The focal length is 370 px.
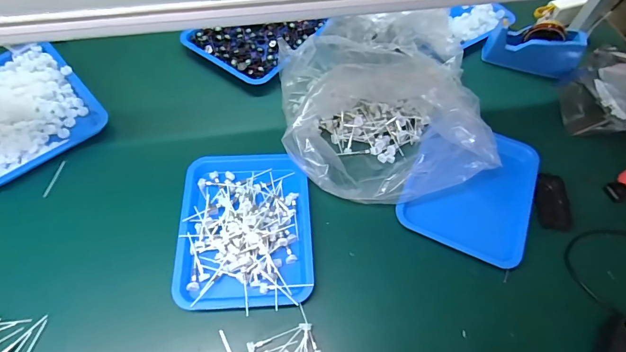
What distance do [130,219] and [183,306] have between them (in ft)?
0.683

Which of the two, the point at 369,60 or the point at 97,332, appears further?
the point at 369,60

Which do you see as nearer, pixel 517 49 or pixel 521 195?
pixel 521 195

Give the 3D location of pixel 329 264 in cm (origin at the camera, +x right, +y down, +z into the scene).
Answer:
(2.9, 15.5, 65.4)

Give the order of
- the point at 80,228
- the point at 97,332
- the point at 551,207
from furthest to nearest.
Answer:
the point at 551,207
the point at 80,228
the point at 97,332

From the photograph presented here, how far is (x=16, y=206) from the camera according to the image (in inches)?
26.93

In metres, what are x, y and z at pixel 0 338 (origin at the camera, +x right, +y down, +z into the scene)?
(-0.476, 0.247, 0.569)

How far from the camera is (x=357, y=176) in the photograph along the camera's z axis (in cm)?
73.8

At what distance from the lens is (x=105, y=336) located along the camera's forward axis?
1.898 feet

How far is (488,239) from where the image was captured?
0.676 meters

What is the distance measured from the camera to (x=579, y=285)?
643 millimetres

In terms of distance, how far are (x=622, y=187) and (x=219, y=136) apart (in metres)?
0.856

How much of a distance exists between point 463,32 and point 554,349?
0.739 m

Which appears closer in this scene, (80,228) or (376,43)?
(80,228)

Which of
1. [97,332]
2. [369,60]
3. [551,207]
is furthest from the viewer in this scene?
[369,60]

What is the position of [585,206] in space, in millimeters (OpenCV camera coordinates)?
(603, 67, 828)

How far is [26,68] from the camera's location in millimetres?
846

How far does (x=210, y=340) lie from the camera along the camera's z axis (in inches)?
22.68

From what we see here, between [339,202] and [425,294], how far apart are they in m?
0.220

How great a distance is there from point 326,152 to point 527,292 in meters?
0.422

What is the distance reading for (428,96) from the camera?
698mm

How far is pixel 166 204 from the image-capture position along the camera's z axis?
71.8cm

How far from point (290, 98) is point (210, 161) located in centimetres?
22.6
